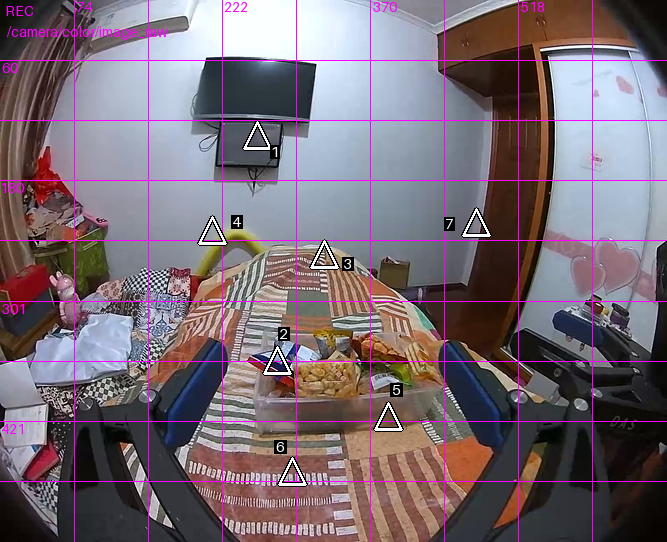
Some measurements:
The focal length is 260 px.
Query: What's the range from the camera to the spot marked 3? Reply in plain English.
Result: It's roughly 90.4cm from the lens.
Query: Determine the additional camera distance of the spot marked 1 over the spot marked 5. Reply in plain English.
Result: My estimate is 103.9cm.
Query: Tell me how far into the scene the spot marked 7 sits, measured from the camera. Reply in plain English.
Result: That's 221.3cm.
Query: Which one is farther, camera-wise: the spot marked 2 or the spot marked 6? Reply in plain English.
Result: That's the spot marked 2.
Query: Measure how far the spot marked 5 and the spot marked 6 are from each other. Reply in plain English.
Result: Roughly 15.5cm in a straight line.
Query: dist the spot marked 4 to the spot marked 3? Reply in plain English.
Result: It's about 100.6cm.
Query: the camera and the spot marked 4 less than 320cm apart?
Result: yes
